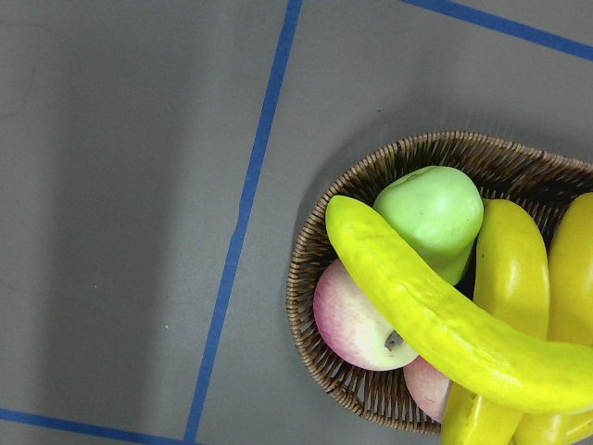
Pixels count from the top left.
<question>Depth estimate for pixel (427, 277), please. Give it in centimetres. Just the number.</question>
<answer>24.0</answer>
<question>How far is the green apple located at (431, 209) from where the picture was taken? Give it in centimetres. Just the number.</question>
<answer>26.8</answer>
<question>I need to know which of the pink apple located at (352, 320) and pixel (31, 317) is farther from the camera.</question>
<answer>pixel (31, 317)</answer>
